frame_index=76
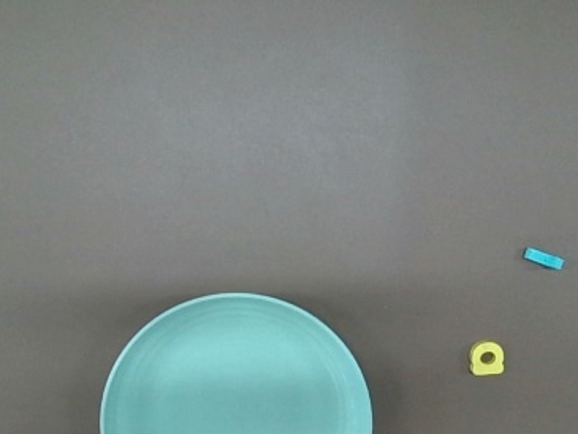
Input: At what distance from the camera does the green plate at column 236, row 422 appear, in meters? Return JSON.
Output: {"result_m": 0.452}
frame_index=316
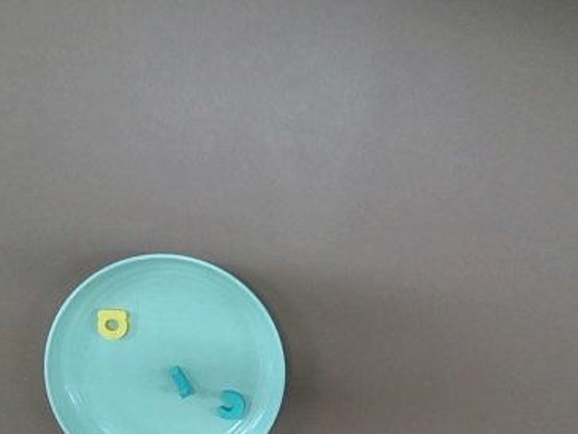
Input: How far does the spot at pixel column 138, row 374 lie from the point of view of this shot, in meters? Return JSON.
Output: {"result_m": 0.510}
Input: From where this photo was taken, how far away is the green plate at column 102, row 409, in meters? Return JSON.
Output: {"result_m": 0.508}
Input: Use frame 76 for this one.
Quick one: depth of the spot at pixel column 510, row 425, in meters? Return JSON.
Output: {"result_m": 0.469}
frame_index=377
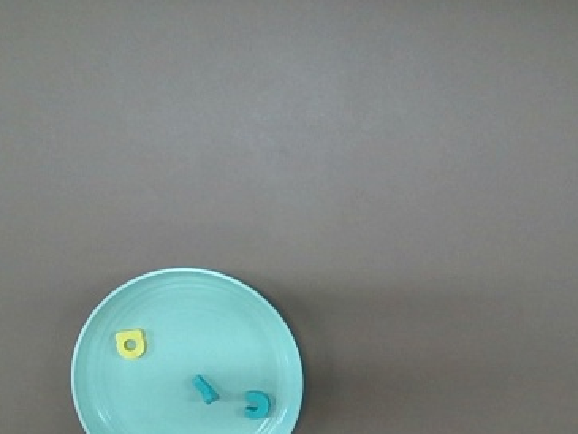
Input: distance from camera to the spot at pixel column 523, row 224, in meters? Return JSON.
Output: {"result_m": 0.530}
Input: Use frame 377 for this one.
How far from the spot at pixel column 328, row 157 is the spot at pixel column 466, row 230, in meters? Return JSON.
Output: {"result_m": 0.133}
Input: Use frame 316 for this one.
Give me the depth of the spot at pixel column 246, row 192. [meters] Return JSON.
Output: {"result_m": 0.511}
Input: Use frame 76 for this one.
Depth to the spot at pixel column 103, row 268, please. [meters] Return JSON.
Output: {"result_m": 0.451}
